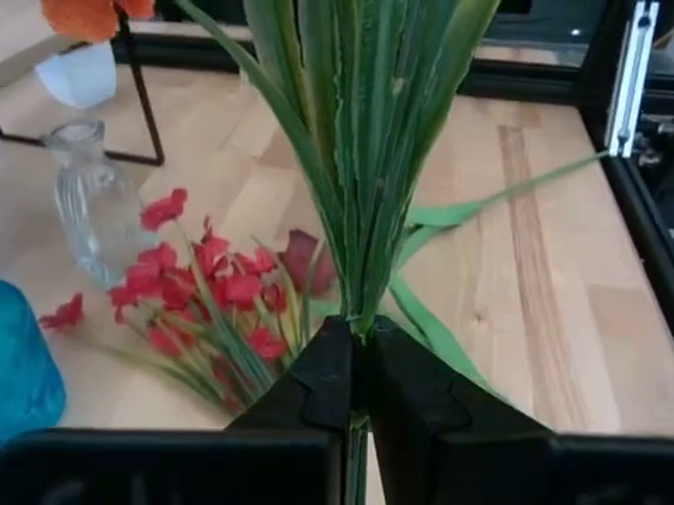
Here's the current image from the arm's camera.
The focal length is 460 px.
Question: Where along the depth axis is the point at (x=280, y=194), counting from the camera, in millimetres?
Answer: Approx. 415 millimetres.

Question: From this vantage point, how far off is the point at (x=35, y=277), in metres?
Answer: Approx. 0.326 metres.

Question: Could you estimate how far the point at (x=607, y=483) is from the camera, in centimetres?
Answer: Approx. 3.7 centimetres.

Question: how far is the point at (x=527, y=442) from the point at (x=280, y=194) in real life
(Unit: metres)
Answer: Approx. 0.390 metres.

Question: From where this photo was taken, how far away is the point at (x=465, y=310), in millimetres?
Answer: Approx. 326 millimetres.

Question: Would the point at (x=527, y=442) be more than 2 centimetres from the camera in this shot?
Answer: Yes.

